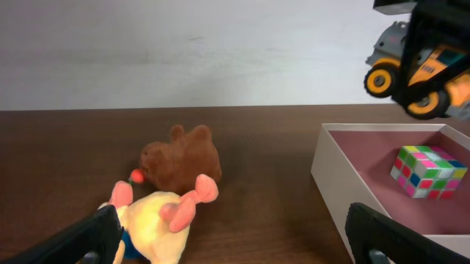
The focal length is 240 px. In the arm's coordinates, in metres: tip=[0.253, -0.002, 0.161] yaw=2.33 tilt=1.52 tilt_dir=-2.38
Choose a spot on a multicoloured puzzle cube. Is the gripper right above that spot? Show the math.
Multicoloured puzzle cube: pixel (428, 172)
Where the gripper would land: below the picture
Offset right in the picture ≈ 0.262 m
Offset up in the picture ≈ 0.188 m
Picture right, in the arm's axes = (cos(yaw), sin(yaw)) = (cos(2.33), sin(2.33)) = (-0.688, 0.725)
Picture up, in the arm's axes = (-sin(yaw), cos(yaw)) = (-0.725, -0.688)
Move = offset right × picture right + offset up × picture up = 0.262 × (-0.688, 0.725) + 0.188 × (-0.725, -0.688) = (-0.317, 0.061) m
Goal = tip + move = (0.253, -0.002) + (-0.317, 0.061) = (-0.064, 0.059) m
Distance to move = √((-0.317)² + 0.061²) = 0.323 m
Lined up (within 0.02 m)? 0.323 ≥ 0.02, so no
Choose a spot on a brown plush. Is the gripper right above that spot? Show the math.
Brown plush: pixel (178, 160)
Where the gripper would land: below the picture
Offset right in the picture ≈ -0.075 m
Offset up in the picture ≈ 0.197 m
Picture right, in the arm's axes = (cos(yaw), sin(yaw)) = (cos(2.33), sin(2.33)) = (-0.688, 0.725)
Picture up, in the arm's axes = (-sin(yaw), cos(yaw)) = (-0.725, -0.688)
Move = offset right × picture right + offset up × picture up = -0.075 × (-0.688, 0.725) + 0.197 × (-0.725, -0.688) = (-0.091, -0.190) m
Goal = tip + move = (0.253, -0.002) + (-0.091, -0.190) = (0.162, -0.192) m
Distance to move = √((-0.091)² + (-0.190)²) = 0.211 m
Lined up (within 0.02 m)? 0.211 ≥ 0.02, so no
